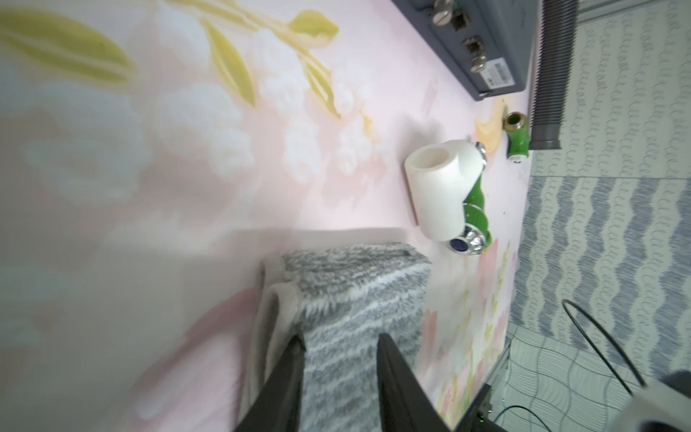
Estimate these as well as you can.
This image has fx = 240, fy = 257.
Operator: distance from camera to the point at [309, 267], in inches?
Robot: Approximately 4.3 inches.
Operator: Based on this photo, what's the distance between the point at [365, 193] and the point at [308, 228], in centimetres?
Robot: I get 4.7 centimetres.
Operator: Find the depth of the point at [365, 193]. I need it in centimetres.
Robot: The camera is 15.3 centimetres from the point at [365, 193].
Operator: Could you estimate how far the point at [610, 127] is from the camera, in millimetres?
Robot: Estimated at 519 millimetres.
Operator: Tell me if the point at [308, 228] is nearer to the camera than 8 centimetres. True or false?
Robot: false
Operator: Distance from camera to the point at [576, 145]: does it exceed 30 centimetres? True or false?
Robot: true
